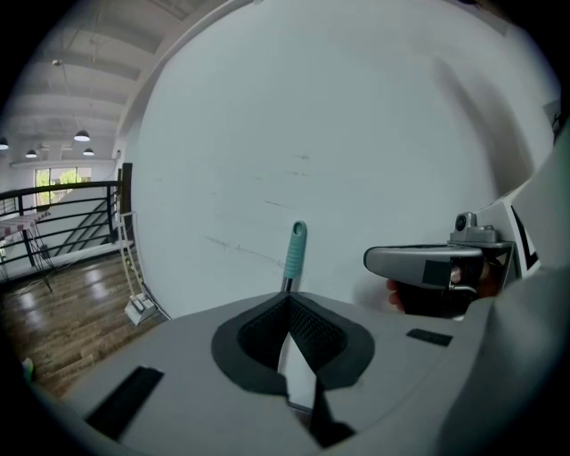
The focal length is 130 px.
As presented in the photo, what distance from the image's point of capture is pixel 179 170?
0.349 meters

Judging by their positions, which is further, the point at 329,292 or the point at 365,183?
the point at 329,292

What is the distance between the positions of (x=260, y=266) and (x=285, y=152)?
23.1cm

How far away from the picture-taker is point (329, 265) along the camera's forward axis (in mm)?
222

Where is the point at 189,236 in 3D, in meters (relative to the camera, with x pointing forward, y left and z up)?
(0.370, 0.305, -0.029)

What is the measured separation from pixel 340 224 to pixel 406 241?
0.111m

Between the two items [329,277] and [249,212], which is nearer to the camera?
[329,277]

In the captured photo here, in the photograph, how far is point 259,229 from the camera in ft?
0.865

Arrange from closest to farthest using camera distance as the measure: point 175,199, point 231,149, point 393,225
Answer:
point 393,225
point 231,149
point 175,199

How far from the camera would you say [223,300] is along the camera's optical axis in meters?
0.351

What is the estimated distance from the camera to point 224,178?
280 mm

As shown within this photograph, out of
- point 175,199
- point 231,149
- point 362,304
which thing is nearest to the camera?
point 362,304

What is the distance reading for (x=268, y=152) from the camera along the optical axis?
233 mm

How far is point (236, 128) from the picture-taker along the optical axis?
0.250 metres

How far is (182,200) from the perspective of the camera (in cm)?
36.0

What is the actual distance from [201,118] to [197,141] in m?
0.074

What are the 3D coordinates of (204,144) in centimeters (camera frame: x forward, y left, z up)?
(29.3, 21.7, 22.0)

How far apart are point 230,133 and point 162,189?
402 mm

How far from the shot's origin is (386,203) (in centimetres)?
17.5

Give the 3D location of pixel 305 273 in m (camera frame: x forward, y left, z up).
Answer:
(0.241, -0.035, -0.087)

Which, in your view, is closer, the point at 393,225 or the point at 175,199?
the point at 393,225

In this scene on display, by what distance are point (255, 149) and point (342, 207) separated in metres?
0.198

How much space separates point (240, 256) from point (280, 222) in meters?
0.132
